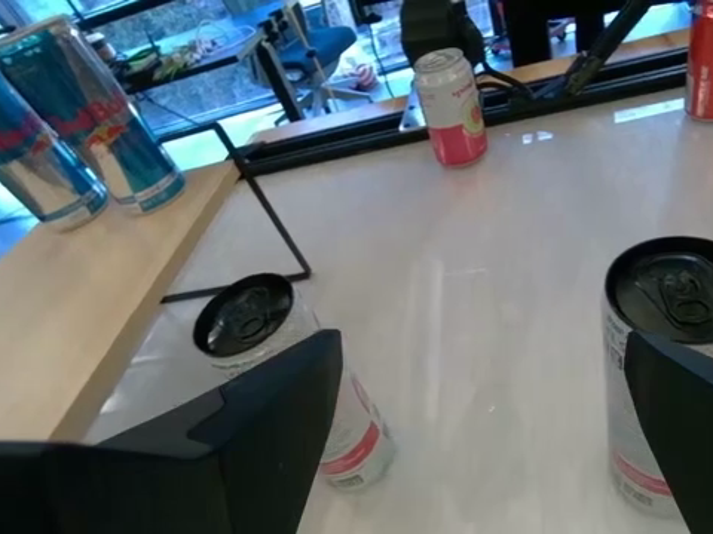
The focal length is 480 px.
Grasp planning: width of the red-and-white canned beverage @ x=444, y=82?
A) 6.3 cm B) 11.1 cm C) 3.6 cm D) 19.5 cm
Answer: A
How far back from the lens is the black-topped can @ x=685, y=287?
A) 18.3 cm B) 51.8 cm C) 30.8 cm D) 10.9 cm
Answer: A
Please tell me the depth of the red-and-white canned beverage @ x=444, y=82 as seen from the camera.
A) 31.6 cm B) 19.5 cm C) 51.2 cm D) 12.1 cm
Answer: C
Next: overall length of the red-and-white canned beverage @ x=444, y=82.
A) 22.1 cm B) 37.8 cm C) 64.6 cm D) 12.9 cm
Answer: D
